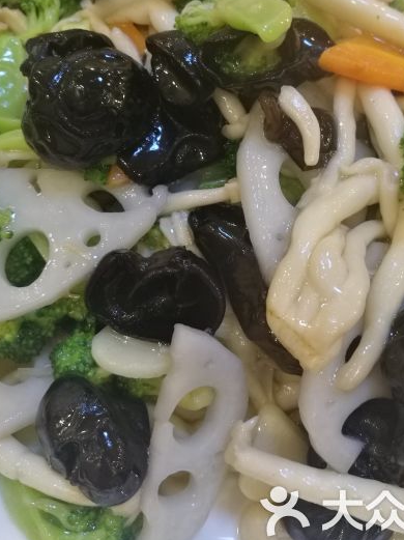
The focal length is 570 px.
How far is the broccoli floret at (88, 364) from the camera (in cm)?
17.2
